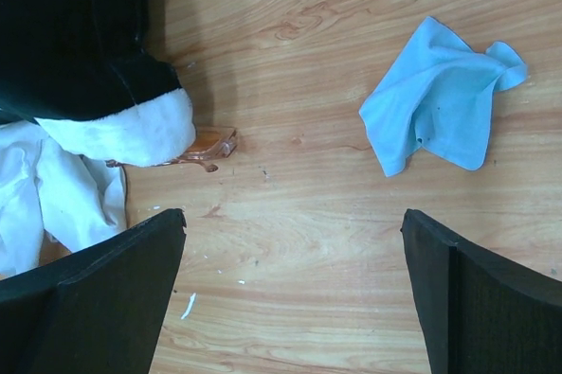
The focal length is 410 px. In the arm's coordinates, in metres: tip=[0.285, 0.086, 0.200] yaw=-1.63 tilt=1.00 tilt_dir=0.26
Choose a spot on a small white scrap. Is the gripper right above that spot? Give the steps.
Small white scrap: pixel (192, 295)
Spot straight below the gripper: (405, 204)
Error right in the picture ≈ -0.212 m
Error up in the picture ≈ -0.096 m
Picture right, in the arm's axes = (cos(yaw), sin(yaw)) = (cos(-1.63), sin(-1.63)) = (-0.059, -0.998)
Picture up, in the arm's axes = (-sin(yaw), cos(yaw)) = (0.998, -0.059)
Move = error right × picture right + error up × picture up = -0.212 × (-0.059, -0.998) + (-0.096) × (0.998, -0.059) = (-0.083, 0.217) m
New position = tip + move = (0.285, 0.086) + (-0.083, 0.217) = (0.202, 0.303) m
Length of the move = √((-0.083)² + 0.217²) = 0.232 m
Lined up (within 0.02 m)? 0.232 ≥ 0.02, so no
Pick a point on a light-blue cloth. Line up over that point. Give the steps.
Light-blue cloth: pixel (427, 108)
Spot straight below the gripper: (405, 204)
Error right in the picture ≈ 0.021 m
Error up in the picture ≈ 0.069 m
Picture right, in the arm's axes = (cos(yaw), sin(yaw)) = (cos(-1.63), sin(-1.63)) = (-0.059, -0.998)
Picture up, in the arm's axes = (-sin(yaw), cos(yaw)) = (0.998, -0.059)
Move = error right × picture right + error up × picture up = 0.021 × (-0.059, -0.998) + 0.069 × (0.998, -0.059) = (0.068, -0.025) m
New position = tip + move = (0.285, 0.086) + (0.068, -0.025) = (0.353, 0.061) m
Length of the move = √(0.068² + (-0.025)²) = 0.072 m
Lined up before moving (within 0.02 m)? 0.072 ≥ 0.02, so no
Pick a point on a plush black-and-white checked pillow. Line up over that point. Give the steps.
Plush black-and-white checked pillow: pixel (28, 7)
Spot straight below the gripper: (405, 204)
Error right in the picture ≈ -0.247 m
Error up in the picture ≈ 0.147 m
Picture right, in the arm's axes = (cos(yaw), sin(yaw)) = (cos(-1.63), sin(-1.63)) = (-0.059, -0.998)
Picture up, in the arm's axes = (-sin(yaw), cos(yaw)) = (0.998, -0.059)
Move = error right × picture right + error up × picture up = -0.247 × (-0.059, -0.998) + 0.147 × (0.998, -0.059) = (0.161, 0.238) m
New position = tip + move = (0.285, 0.086) + (0.161, 0.238) = (0.446, 0.324) m
Length of the move = √(0.161² + 0.238²) = 0.287 m
Lined up before moving (within 0.02 m)? 0.287 ≥ 0.02, so no
